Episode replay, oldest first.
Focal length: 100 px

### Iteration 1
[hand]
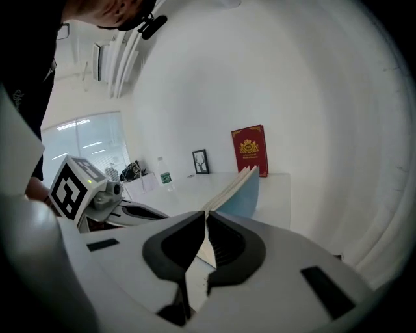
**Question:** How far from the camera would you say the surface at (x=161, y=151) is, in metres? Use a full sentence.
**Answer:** The estimated depth of the surface at (x=161, y=151) from the camera is 1.253 meters.

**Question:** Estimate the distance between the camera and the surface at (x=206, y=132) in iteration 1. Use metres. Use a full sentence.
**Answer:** From the lens, the surface at (x=206, y=132) in iteration 1 is about 0.698 meters away.


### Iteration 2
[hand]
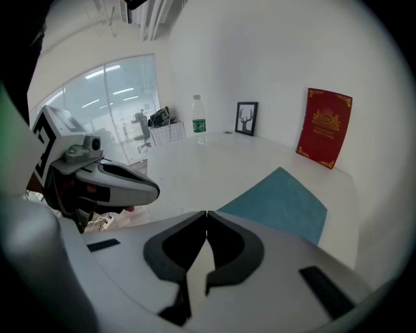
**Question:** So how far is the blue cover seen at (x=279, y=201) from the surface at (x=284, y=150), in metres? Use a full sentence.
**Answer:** The straight-line distance between the blue cover seen at (x=279, y=201) and the surface at (x=284, y=150) is 0.316 meters.

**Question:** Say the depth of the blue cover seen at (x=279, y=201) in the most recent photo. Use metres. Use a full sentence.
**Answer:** The estimated depth of the blue cover seen at (x=279, y=201) in the most recent photo from the camera is 0.159 meters.

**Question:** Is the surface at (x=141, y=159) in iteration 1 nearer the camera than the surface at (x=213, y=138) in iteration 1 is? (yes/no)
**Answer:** No.

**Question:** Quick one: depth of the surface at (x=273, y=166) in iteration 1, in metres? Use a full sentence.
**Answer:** The estimated depth of the surface at (x=273, y=166) in iteration 1 from the camera is 0.469 meters.

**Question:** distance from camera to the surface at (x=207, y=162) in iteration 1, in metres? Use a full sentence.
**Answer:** Along the camera's viewing axis, the surface at (x=207, y=162) in iteration 1 is 0.777 meters out.

